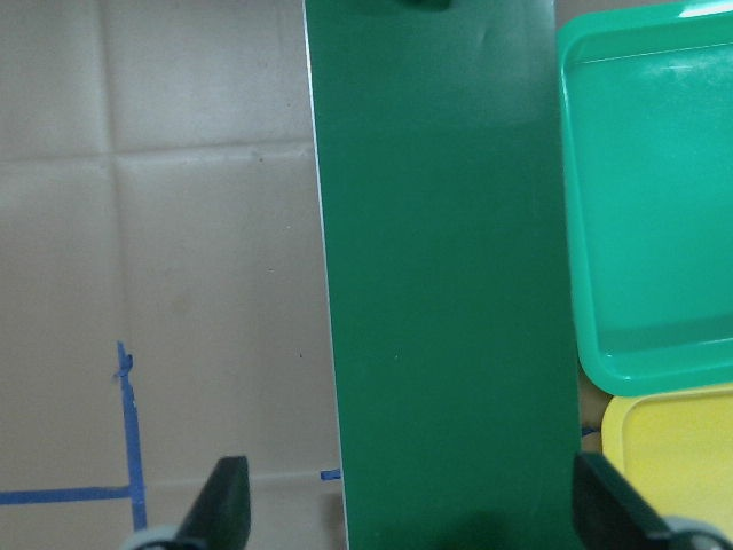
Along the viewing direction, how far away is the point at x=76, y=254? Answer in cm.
roughly 38.8 centimetres
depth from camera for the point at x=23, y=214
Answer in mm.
roughly 387 millimetres
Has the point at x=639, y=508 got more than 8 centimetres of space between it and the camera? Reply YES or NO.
YES
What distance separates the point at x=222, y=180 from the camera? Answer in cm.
roughly 38.6 centimetres
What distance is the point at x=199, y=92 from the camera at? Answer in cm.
roughly 38.4 centimetres
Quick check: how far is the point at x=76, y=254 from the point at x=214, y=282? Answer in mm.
roughly 104 millimetres
